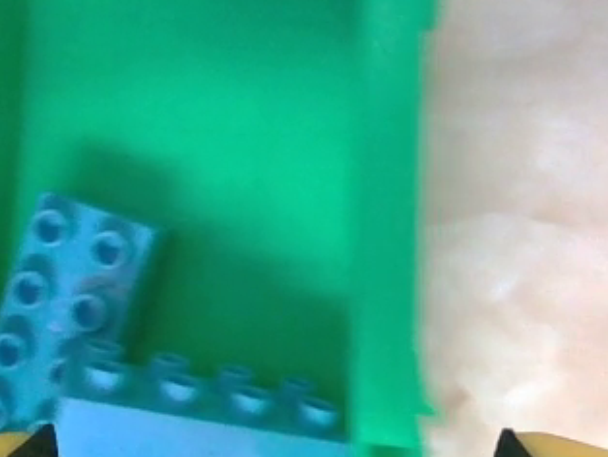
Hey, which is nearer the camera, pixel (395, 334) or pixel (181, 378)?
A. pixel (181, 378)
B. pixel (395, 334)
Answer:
B.
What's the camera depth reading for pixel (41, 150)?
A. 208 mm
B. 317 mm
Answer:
A.
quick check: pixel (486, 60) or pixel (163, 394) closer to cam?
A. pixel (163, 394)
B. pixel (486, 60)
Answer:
A.
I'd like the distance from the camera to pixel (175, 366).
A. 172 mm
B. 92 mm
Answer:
A.
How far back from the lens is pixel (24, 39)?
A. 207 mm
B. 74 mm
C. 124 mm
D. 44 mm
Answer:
A.
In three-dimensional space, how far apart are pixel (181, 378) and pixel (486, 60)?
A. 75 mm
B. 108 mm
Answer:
B.
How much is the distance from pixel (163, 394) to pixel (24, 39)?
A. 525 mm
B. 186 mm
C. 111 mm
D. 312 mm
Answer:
C.
